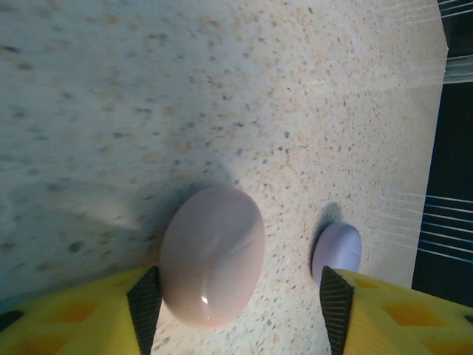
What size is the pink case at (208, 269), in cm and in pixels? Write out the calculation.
True span ≈ 4.5 cm
Edges: (198, 326), (224, 187)
Apparent span = √((224 − 198)² + (326 − 187)²) = 141 px
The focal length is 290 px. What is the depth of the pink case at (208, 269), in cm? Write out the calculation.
Depth = focal length × true span / apparent span = 290 × 4.5 / 141 = 9.3 cm
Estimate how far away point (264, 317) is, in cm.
15.8
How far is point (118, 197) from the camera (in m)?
0.087
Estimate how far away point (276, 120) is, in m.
0.144
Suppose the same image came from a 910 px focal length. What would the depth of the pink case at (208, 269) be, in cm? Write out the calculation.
Depth = focal length × true span / apparent span = 910 × 4.5 / 141 = 29.0 cm
